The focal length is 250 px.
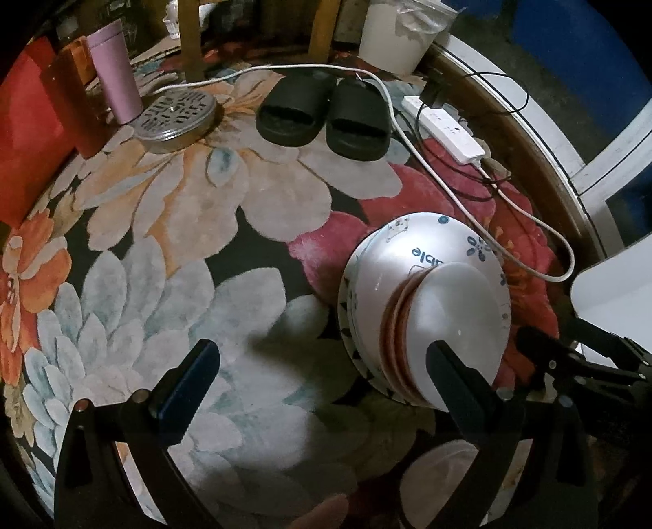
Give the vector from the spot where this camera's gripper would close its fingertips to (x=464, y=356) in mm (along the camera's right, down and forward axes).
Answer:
(104, 28, 27)

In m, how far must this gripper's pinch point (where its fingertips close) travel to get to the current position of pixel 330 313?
0.122

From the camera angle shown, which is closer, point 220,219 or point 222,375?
point 222,375

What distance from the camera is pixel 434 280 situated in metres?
0.156

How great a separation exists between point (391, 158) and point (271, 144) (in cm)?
18.0

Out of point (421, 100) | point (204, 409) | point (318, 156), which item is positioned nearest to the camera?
point (204, 409)

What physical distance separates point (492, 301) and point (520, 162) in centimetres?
46.5

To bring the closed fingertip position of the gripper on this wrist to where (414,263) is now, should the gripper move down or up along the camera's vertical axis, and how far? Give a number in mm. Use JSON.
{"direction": "up", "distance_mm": 43}

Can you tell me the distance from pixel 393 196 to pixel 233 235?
21.0 cm

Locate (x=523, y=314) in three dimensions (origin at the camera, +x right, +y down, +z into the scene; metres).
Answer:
(0.305, 0.066, 0.292)

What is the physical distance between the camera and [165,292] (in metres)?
0.227

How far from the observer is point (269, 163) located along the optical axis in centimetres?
30.4

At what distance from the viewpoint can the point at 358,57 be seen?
47.9cm

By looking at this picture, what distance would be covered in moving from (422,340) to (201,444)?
0.226 meters

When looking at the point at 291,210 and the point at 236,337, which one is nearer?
the point at 236,337

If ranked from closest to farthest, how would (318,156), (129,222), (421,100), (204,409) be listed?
(204,409) < (129,222) < (318,156) < (421,100)

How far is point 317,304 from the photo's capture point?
0.829 ft

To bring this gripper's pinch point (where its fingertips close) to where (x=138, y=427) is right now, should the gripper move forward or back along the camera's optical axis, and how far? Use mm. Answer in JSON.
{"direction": "back", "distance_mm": 80}

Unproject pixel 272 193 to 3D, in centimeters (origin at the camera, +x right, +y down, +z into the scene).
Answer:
(-6.3, -9.5, 28.9)

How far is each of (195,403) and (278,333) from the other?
15.5 centimetres

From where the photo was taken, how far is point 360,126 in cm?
31.8

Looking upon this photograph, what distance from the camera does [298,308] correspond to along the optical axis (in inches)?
9.76

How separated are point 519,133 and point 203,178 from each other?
62.5 cm

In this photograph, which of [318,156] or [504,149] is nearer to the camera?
[318,156]

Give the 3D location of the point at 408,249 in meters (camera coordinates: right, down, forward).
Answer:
(0.087, -0.023, 0.252)

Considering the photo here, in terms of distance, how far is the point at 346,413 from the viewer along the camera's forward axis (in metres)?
0.218

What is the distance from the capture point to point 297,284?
25.6cm
